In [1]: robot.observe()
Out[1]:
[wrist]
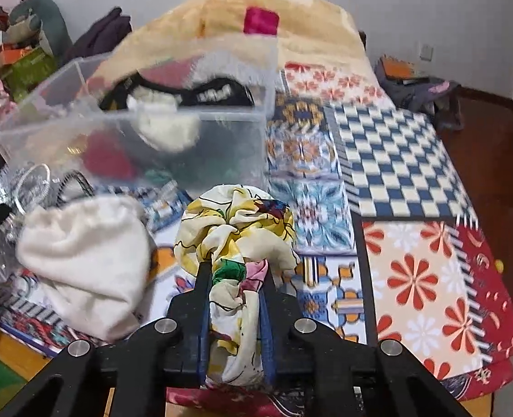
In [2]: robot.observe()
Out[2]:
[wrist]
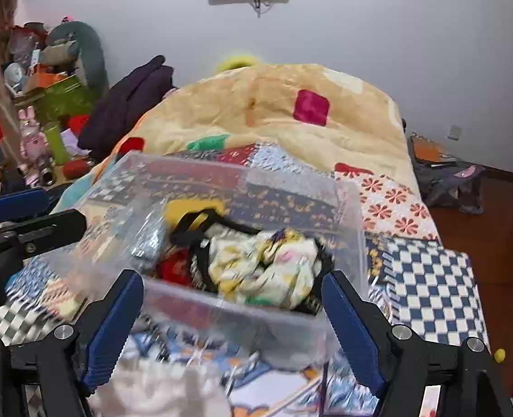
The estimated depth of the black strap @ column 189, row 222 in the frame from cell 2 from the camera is 10in.
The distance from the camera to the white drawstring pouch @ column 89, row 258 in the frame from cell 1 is 6in.
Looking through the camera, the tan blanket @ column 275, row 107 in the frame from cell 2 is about 26in away.
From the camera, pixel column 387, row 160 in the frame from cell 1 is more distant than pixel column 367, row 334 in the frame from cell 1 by 4in.
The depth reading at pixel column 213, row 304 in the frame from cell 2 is 6in.
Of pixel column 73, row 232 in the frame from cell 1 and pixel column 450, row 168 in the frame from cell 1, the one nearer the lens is pixel column 73, row 232 in the frame from cell 1.
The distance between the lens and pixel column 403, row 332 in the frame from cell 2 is 3in.
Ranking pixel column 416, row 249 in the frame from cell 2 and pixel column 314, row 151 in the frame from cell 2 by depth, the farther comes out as pixel column 314, row 151 in the frame from cell 2.
